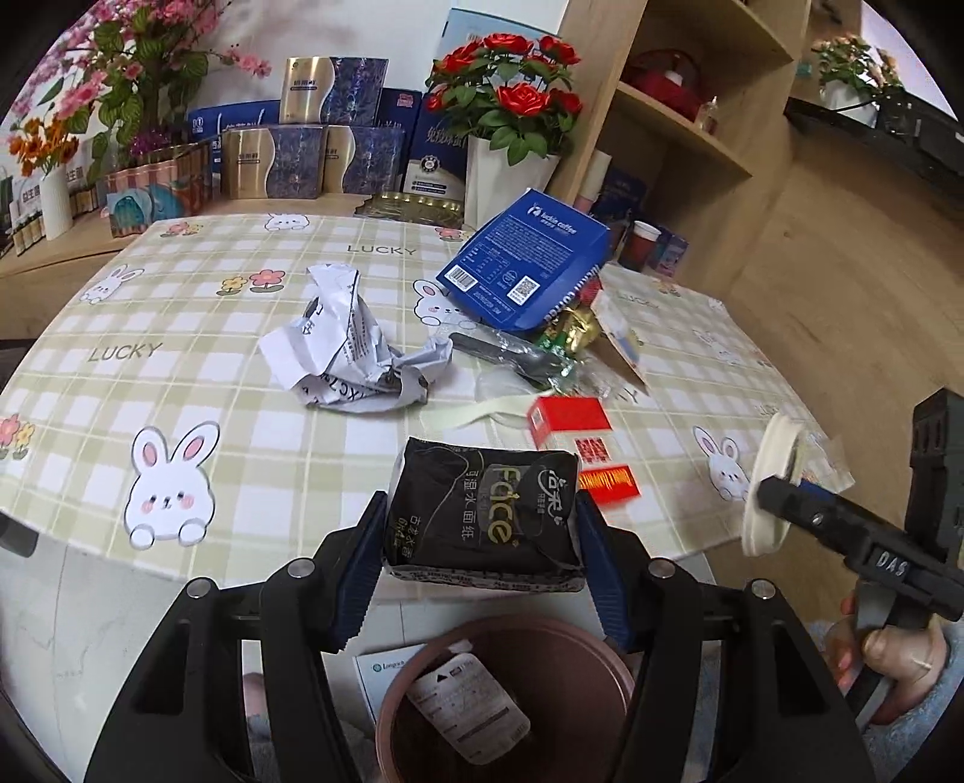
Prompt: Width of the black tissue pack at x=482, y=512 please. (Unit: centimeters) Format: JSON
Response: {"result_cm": 5.5}

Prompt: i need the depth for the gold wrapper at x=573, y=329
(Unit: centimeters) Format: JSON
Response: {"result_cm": 32.8}

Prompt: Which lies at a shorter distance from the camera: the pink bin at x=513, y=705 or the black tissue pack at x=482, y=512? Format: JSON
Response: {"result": "black tissue pack"}

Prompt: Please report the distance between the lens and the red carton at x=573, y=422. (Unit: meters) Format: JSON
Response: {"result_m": 0.260}

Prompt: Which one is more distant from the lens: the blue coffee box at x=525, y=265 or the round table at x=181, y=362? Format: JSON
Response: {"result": "blue coffee box"}

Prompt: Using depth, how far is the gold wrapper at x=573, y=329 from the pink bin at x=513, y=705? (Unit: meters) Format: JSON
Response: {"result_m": 0.483}

